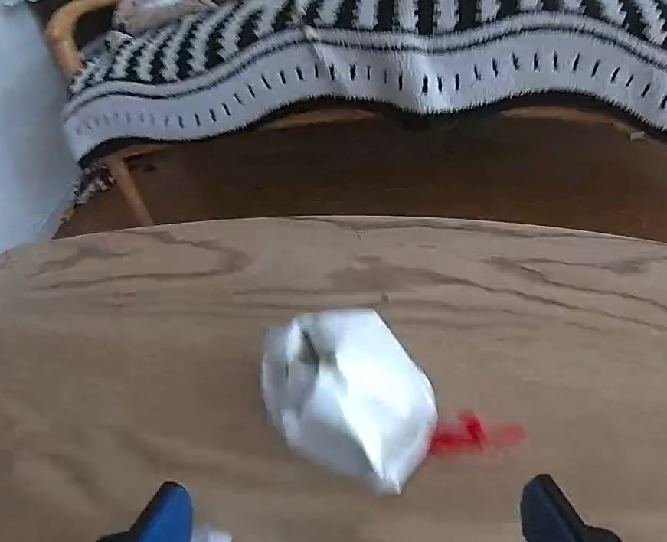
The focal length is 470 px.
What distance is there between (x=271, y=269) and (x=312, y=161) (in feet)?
2.844

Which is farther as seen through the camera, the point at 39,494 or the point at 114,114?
the point at 114,114

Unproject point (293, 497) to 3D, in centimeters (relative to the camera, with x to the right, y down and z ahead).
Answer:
(-1.9, 10.2, 19.6)

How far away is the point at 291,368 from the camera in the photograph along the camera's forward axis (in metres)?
0.181

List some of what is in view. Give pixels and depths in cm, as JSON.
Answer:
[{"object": "small red scrap", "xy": [472, 434], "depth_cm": 19.3}, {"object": "wooden-framed sofa", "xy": [510, 38], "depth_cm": 60.4}, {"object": "crumpled white bag", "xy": [349, 398], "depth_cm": 17.4}]

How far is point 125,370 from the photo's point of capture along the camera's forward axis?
0.908ft

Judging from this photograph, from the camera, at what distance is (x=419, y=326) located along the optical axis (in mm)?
246

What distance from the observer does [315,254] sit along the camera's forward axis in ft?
1.000

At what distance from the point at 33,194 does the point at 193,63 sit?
879 millimetres

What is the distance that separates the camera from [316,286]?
28.4cm

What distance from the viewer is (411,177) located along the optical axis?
3.536 ft

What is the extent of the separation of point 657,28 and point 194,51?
29.98 inches

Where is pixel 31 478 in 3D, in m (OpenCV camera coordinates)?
(-0.200, 0.122, 0.236)

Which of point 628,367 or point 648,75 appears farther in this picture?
point 648,75

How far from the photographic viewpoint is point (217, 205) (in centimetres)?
121.6

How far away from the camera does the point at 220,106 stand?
79.8cm

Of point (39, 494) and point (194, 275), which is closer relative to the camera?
point (39, 494)

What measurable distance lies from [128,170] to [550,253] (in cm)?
109.3
